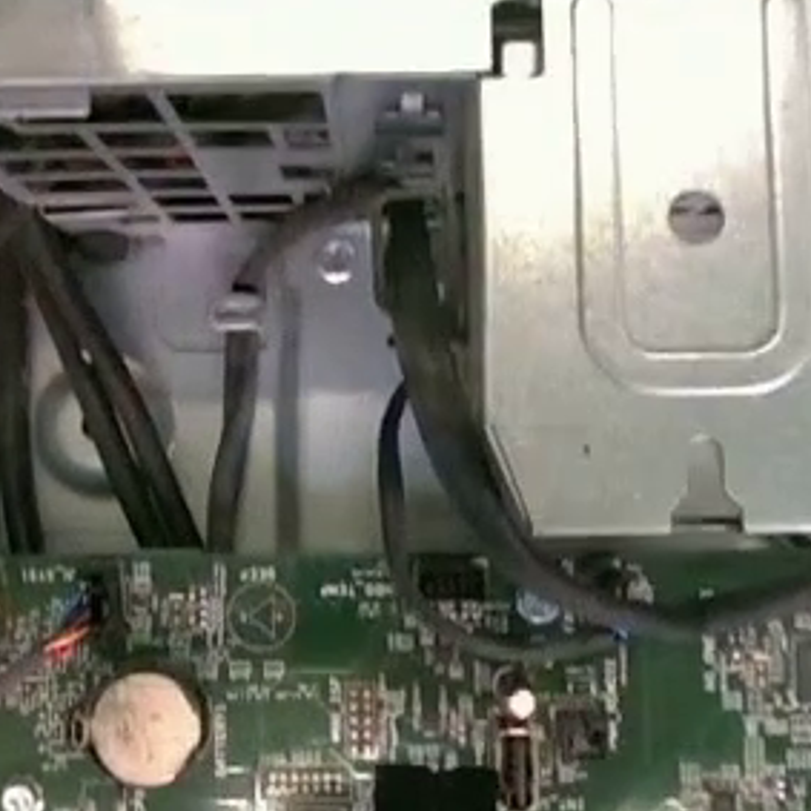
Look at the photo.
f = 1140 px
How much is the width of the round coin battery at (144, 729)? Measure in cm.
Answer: 2.0 cm
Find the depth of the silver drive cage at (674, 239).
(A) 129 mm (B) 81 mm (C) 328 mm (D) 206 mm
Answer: (A) 129 mm
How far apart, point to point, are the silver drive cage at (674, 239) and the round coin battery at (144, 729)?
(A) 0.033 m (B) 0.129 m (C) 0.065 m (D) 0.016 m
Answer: (B) 0.129 m
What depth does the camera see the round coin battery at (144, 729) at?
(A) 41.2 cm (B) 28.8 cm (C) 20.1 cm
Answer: (C) 20.1 cm
